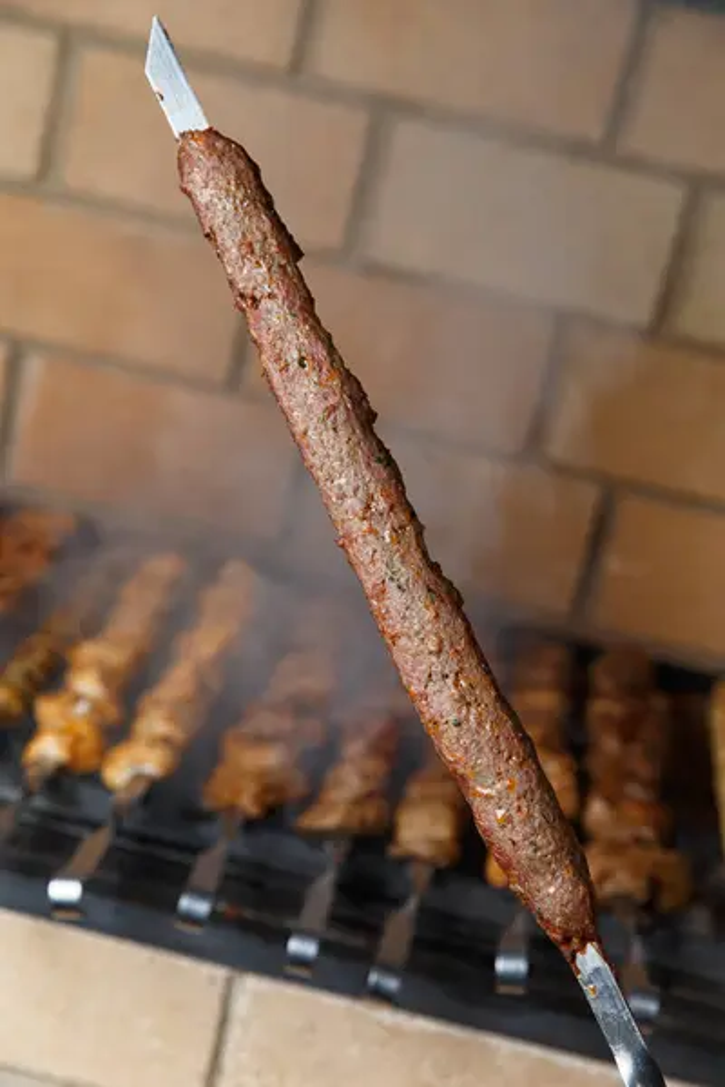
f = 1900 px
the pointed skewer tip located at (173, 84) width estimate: 0.5 in
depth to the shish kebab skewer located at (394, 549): 31.2 in
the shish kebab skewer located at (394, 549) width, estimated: 1.2 in
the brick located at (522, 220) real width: 3.9 in
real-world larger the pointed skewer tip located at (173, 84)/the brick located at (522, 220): the brick
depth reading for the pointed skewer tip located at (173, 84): 29.5 in
